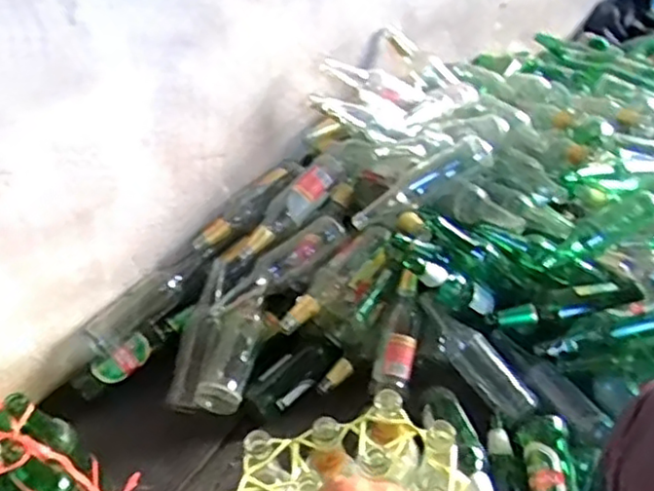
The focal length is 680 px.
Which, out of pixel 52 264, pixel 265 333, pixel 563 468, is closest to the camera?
pixel 563 468

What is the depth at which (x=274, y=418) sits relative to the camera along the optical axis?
1120 millimetres

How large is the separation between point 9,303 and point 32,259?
7.4cm

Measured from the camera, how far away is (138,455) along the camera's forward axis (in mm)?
1111

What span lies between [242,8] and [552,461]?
839 millimetres

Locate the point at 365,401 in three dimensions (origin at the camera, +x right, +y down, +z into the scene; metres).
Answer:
(0.065, 0.265, 1.146)

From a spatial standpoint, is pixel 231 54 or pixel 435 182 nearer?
pixel 231 54

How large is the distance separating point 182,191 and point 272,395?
38.2 cm

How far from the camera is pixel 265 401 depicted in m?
1.119

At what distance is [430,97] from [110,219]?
24.27 inches

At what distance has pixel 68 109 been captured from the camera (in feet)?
3.135

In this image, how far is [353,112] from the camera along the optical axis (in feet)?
4.076

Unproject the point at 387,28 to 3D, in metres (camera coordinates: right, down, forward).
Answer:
(0.125, -0.444, 1.384)

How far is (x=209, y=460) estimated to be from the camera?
1.103 meters

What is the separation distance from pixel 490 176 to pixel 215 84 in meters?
0.516

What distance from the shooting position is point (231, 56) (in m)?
1.127

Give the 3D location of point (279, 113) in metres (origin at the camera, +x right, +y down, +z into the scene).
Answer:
(-0.088, -0.247, 1.271)

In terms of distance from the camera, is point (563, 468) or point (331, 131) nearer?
point (563, 468)

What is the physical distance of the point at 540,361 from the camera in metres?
1.132

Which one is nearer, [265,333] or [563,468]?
[563,468]

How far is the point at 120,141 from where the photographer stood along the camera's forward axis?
1039 millimetres

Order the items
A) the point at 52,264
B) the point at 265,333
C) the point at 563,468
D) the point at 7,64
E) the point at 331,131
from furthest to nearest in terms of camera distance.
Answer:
the point at 331,131
the point at 265,333
the point at 52,264
the point at 563,468
the point at 7,64

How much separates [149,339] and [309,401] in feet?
0.988
